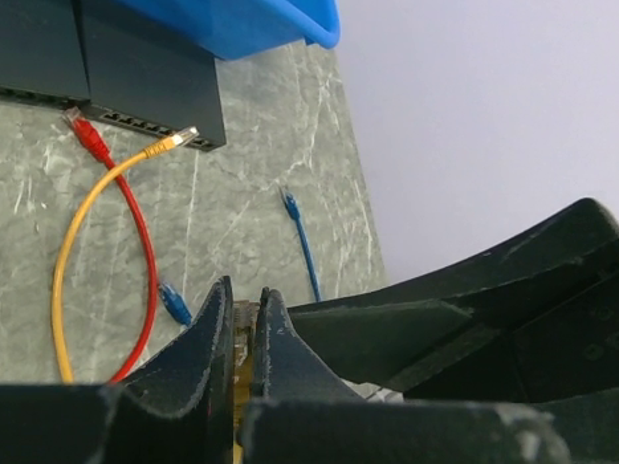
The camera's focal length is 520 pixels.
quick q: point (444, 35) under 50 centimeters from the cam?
No
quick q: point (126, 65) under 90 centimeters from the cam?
Yes
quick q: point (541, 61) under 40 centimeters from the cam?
No
